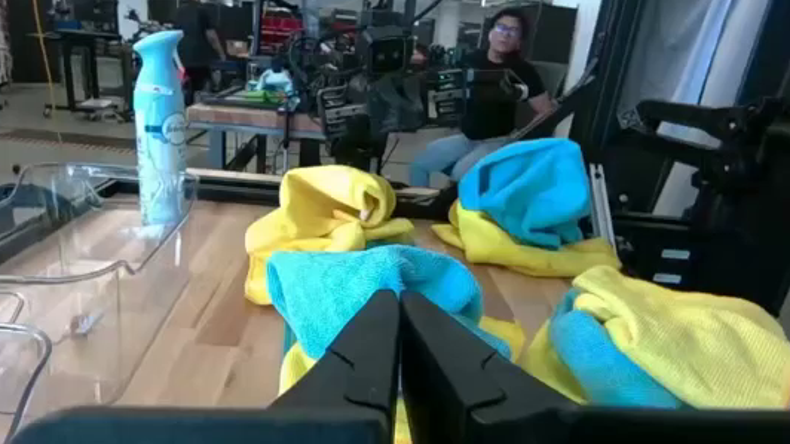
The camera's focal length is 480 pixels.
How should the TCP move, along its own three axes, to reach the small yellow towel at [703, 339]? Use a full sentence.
The hand-frame displacement from the fingertips to the small yellow towel at [703, 339] is 22.3cm right, 12.3cm down and 18.3cm forward.
